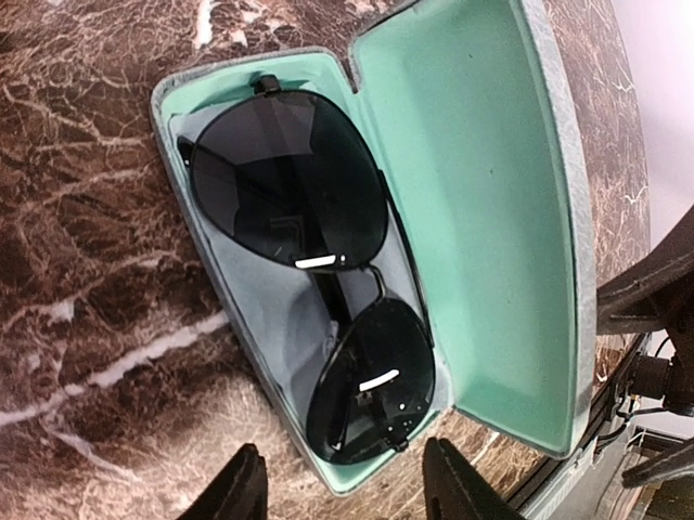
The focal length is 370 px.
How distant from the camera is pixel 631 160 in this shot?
0.394 metres

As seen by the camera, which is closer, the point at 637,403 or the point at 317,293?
the point at 317,293

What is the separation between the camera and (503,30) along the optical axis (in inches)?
2.94

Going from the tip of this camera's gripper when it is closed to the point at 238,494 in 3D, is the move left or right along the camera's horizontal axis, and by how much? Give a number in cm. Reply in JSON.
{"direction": "left", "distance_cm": 2.3}

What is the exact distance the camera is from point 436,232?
0.133 meters

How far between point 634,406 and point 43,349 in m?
0.702

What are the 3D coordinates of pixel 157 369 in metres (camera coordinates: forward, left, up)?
(0.107, 0.058, -0.035)

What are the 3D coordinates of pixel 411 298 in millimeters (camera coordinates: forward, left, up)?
(133, -27, -14)

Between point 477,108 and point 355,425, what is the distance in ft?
0.361

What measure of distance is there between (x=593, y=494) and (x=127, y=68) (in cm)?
76.1

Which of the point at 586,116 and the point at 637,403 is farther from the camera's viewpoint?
the point at 637,403

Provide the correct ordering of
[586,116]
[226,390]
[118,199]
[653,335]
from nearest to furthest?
[118,199], [226,390], [586,116], [653,335]

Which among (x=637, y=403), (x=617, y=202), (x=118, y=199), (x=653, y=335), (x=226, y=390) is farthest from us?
(x=653, y=335)

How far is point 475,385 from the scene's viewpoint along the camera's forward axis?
0.147 meters

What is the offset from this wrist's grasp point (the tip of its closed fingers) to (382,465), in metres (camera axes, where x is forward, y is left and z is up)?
(0.047, -0.016, -0.031)

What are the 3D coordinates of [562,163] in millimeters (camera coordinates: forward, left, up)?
(75, -53, 23)

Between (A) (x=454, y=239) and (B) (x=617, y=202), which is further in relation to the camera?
(B) (x=617, y=202)

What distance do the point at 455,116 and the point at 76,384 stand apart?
0.145 meters

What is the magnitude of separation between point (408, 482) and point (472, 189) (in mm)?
155

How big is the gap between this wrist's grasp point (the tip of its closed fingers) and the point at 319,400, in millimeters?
25

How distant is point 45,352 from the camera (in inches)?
3.42

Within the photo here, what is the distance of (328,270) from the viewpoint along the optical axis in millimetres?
110

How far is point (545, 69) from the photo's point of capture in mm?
68

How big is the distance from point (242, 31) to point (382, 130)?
6.4 cm

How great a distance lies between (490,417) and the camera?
0.140 m

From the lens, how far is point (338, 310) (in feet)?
0.403

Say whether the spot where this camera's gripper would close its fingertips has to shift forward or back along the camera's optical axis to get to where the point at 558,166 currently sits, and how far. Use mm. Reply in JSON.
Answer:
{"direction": "back", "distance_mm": 17}
